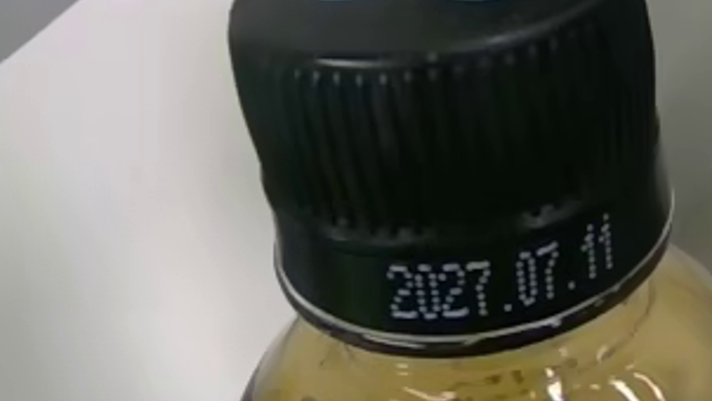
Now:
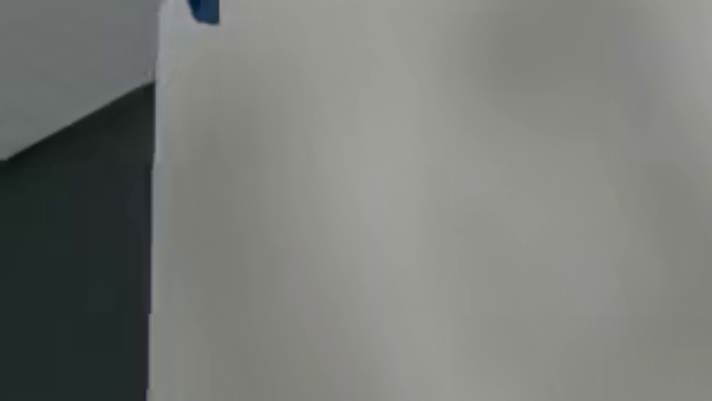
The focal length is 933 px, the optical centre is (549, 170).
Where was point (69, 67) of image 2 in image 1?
out of view
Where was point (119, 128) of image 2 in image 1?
out of view
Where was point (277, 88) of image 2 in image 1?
[40, 256]
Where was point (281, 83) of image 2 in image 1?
[43, 250]
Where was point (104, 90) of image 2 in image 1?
out of view
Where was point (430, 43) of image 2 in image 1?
[189, 172]
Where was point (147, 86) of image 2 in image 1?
out of view
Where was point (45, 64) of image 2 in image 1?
out of view
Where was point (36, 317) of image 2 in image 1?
out of view
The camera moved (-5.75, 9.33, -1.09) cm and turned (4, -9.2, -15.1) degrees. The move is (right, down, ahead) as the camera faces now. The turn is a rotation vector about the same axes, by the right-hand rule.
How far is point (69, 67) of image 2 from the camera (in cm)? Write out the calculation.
Same point in image 1: out of view, so can't triangulate
Depth by eye ~ 191.2 cm
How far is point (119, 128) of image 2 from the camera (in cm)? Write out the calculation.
Same point in image 1: out of view, so can't triangulate
Depth by eye ~ 200.9 cm
